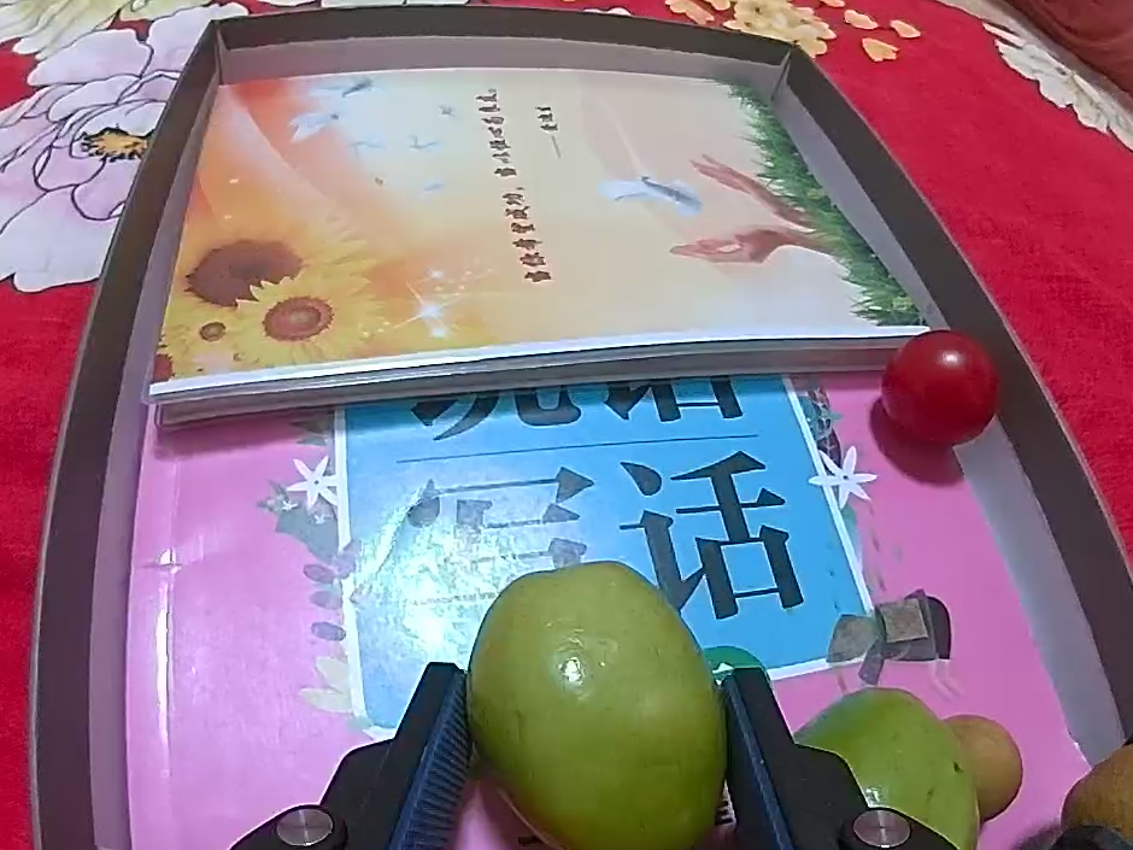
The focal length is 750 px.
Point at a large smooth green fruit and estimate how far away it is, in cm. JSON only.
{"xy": [593, 699], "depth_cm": 10.5}
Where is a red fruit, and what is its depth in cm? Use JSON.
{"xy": [941, 384], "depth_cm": 17.5}
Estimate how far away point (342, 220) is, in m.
0.18
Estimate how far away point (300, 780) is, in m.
0.12
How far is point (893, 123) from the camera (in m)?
0.27
